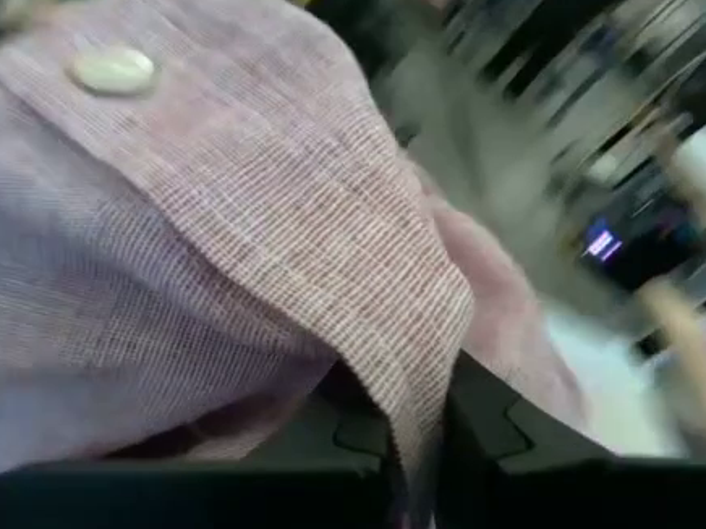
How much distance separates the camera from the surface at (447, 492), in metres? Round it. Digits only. 0.07
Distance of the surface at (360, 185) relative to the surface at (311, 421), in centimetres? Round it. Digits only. 4
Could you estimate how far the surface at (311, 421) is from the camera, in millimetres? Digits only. 65
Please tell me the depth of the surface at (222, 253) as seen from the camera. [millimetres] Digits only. 77
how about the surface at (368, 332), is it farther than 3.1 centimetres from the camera Yes
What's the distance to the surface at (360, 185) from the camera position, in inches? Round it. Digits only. 3
